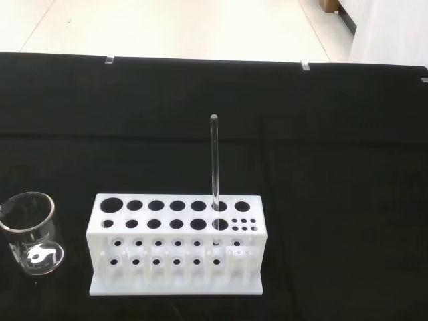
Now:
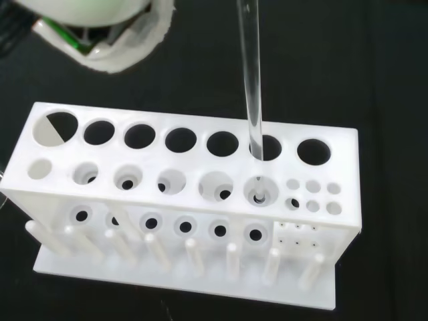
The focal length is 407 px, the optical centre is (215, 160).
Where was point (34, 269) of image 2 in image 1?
[89, 293]
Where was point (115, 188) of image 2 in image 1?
[148, 229]
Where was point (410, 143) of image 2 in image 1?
[292, 211]
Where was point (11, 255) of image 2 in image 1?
[72, 288]
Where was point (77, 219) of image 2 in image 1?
[111, 264]
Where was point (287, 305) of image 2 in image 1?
[238, 294]
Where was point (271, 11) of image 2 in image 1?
[209, 148]
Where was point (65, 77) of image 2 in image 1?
[90, 189]
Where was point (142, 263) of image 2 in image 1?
[154, 282]
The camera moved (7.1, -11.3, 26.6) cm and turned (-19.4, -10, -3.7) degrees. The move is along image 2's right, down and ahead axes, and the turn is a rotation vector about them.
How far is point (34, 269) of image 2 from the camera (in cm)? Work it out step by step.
In image 1: (89, 293)
Lens distortion: small
With the camera's turn undone = (89, 293) rotated by (19.4, 10, 3.7) degrees = (165, 143)
Shift in x = 165 - 34 = 131 px
Pixels from centre = 165 - 215 = -50 px
Depth = (focal length · move right - pixels from centre · move ahead) / shift = (407 · 7.1 - (-50) · 26.6) / 131 = (2889.7 - (-1330)) / 131 = 4219.7 / 131 = 32.2 cm
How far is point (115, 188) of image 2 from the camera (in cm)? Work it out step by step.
In image 1: (148, 229)
Lens distortion: small
With the camera's turn undone = (148, 229) rotated by (19.4, 10, 3.7) degrees = (220, 87)
Shift in x = 220 - 115 = 105 px
Pixels from centre = 220 - 215 = 5 px
Depth = (focal length · move right - pixels from centre · move ahead) / shift = (407 · 7.1 - 5 · 26.6) / 105 = (2889.7 - 133) / 105 = 2756.7 / 105 = 26.3 cm
